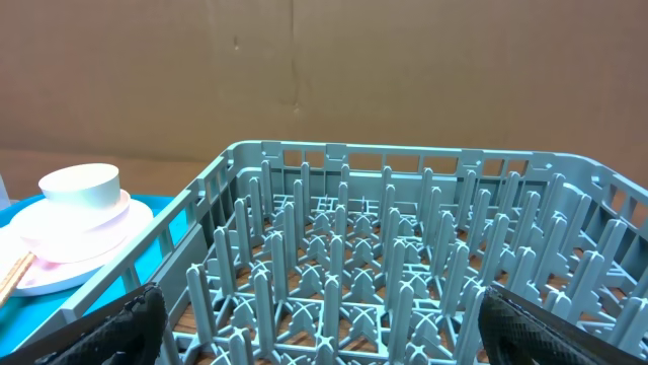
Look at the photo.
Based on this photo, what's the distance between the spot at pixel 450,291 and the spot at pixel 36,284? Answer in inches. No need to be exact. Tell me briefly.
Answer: Going straight from the spot at pixel 450,291 to the spot at pixel 36,284 covers 16 in.
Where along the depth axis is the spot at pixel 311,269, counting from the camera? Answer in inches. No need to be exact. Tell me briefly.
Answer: Along the camera's viewing axis, the spot at pixel 311,269 is 13 in out.
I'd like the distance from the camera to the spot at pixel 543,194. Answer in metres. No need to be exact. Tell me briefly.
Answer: The camera is separated from the spot at pixel 543,194 by 0.45 m.
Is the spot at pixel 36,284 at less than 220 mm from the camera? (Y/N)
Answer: N
